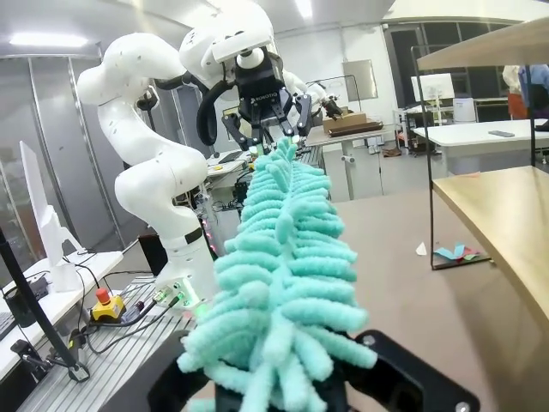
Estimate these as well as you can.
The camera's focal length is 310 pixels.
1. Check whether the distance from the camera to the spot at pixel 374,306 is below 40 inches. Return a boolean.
True
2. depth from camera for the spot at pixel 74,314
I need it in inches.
33.7 inches.
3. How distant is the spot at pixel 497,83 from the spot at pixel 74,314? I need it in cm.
742.7 centimetres.
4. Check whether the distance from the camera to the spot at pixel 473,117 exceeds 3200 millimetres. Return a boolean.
True
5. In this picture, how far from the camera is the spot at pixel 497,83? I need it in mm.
4926 millimetres.
